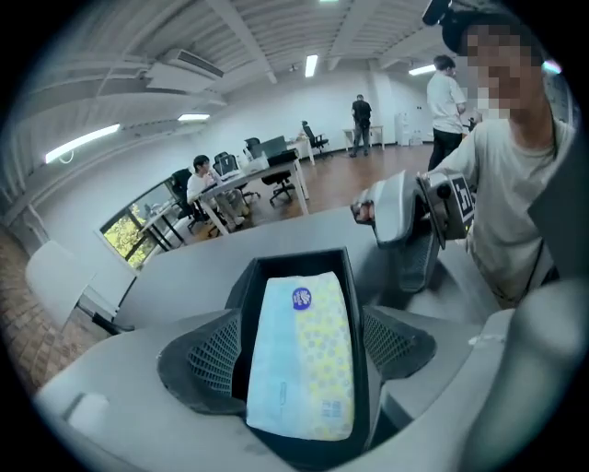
The distance from the camera to pixel (x=228, y=130) is 3.4m.
Between pixel (x=190, y=265) and pixel (x=232, y=138), the distance is 4.8m.
The image puts pixel (x=356, y=151) at a depth of 3.5m.
